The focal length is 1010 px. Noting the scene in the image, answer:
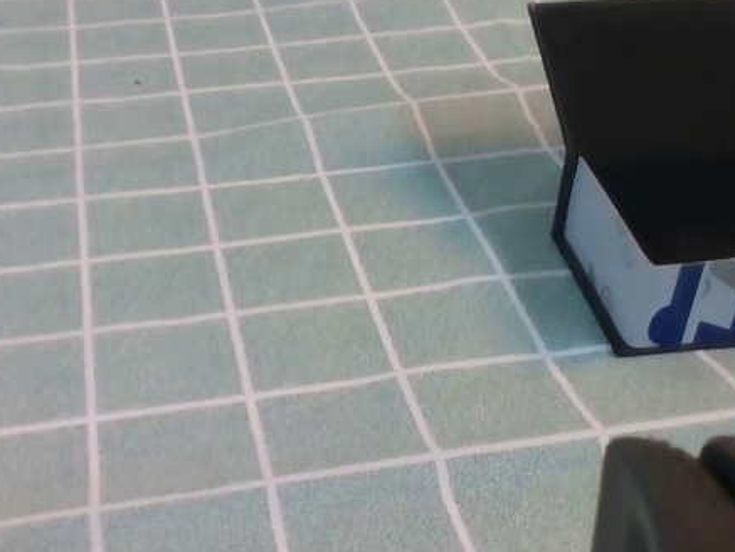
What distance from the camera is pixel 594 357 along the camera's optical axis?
334 mm

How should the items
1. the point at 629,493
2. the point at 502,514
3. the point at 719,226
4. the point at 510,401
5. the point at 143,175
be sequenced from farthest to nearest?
the point at 143,175, the point at 719,226, the point at 510,401, the point at 502,514, the point at 629,493

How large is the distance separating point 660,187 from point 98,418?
0.202 meters

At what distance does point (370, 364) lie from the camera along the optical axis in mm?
328

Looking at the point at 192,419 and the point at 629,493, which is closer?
the point at 629,493

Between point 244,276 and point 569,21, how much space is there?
15.5 centimetres

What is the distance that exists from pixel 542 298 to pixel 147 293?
138mm

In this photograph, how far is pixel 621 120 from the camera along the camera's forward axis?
36.9 cm

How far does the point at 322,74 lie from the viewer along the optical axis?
19.24 inches

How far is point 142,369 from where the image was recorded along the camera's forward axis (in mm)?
323

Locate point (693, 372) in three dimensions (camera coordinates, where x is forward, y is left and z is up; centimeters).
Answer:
(32.9, -10.2, -3.1)

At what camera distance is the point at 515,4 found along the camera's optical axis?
55.6 cm

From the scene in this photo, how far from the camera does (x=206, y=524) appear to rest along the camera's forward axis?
0.275m

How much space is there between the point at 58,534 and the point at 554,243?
0.207 metres

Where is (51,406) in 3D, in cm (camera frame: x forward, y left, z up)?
(30.8, 9.8, -4.0)

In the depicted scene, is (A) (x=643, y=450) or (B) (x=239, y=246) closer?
(A) (x=643, y=450)

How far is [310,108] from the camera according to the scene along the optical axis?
0.463 meters
